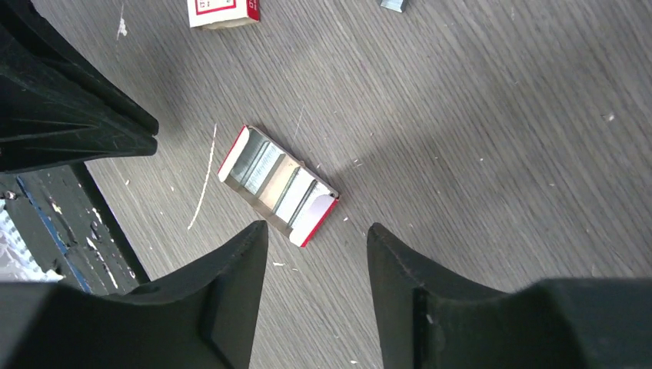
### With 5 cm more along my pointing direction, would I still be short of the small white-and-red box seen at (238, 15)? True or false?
true

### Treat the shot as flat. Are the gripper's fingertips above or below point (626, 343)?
above

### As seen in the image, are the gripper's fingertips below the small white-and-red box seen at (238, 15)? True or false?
true

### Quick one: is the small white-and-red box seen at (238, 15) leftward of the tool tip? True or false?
true

